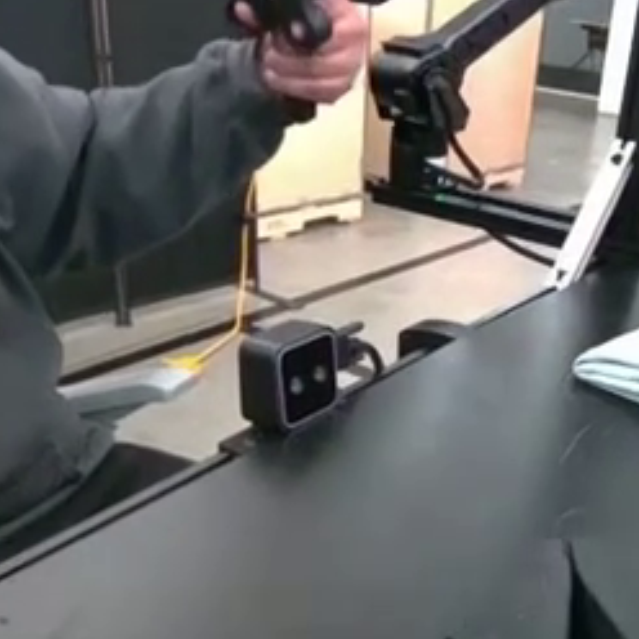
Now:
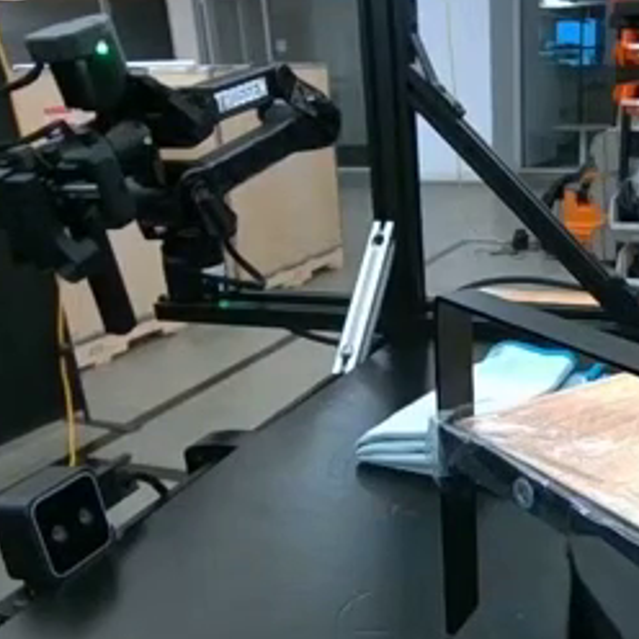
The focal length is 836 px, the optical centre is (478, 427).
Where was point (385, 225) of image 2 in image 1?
[626, 144]
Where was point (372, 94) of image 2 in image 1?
out of view
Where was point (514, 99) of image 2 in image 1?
out of view
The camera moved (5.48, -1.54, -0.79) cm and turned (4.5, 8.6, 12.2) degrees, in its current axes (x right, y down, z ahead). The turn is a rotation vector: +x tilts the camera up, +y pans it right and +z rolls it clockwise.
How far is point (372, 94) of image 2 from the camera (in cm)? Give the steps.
In image 1: out of view, so can't triangulate
Depth ≈ 71.0 cm
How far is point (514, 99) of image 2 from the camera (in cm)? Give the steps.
In image 1: out of view, so can't triangulate
Depth ≈ 449.0 cm
